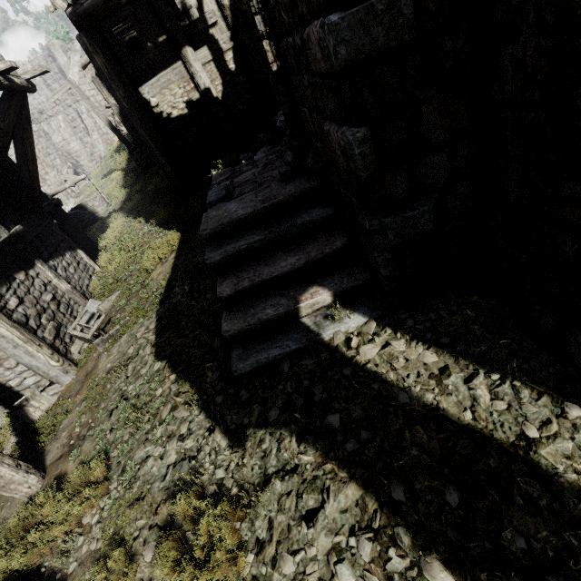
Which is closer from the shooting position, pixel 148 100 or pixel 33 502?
pixel 33 502

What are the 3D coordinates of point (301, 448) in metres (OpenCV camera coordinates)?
(0.13, 1.77, 3.25)

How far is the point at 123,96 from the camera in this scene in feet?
29.3

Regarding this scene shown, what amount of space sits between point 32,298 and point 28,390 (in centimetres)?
208

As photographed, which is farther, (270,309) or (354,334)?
(270,309)

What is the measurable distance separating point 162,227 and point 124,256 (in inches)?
61.0

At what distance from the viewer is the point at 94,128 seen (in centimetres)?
2586

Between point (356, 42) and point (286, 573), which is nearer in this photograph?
point (356, 42)

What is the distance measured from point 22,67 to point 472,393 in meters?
48.0

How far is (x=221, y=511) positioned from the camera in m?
2.94

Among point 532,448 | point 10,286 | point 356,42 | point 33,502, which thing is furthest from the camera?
point 10,286

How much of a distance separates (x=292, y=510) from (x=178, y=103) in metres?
13.3

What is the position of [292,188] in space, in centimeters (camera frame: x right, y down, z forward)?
(4, -171, 488)

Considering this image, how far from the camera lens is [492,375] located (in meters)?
2.90

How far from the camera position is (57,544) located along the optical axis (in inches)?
148

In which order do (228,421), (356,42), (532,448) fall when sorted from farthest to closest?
(228,421)
(532,448)
(356,42)

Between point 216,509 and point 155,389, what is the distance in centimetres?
229

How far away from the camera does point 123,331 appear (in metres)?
6.56

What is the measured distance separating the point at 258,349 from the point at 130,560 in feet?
8.93

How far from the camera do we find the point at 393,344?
11.6 feet

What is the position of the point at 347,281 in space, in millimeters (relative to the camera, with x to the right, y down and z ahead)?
(816, -124, 4176)

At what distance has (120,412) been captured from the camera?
491cm

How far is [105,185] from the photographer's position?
19078 mm
